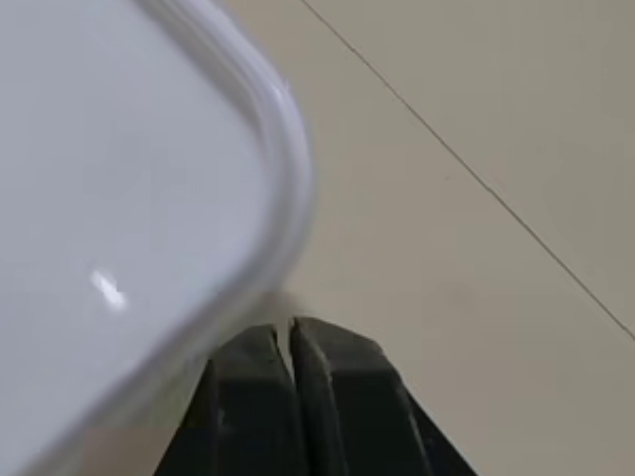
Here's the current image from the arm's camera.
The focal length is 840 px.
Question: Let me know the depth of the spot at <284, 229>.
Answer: 4.3 inches

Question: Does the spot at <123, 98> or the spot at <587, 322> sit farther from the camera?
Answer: The spot at <587, 322>

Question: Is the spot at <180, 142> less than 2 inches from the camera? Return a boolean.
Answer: False

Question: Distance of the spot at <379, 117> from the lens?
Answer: 8.1 inches

